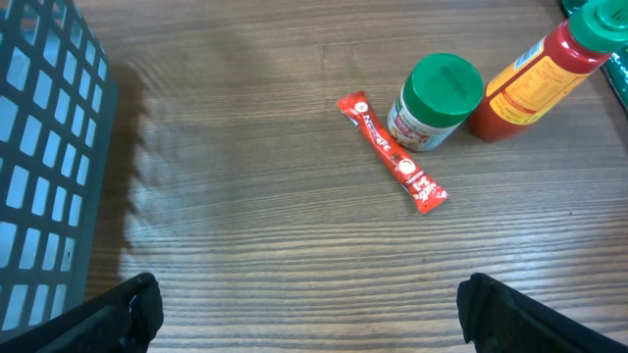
the spot at <551, 43> or the spot at <511, 226> in front: The spot at <551, 43>.
the spot at <314, 154> → the spot at <491, 296> length: 27.4cm.
the spot at <491, 296> depth from viewpoint: 8.3cm.
Euclidean distance the spot at <173, 131> to the spot at <511, 226>: 37.6cm.
sensor-to-spot at <314, 154> distance: 34.7cm.
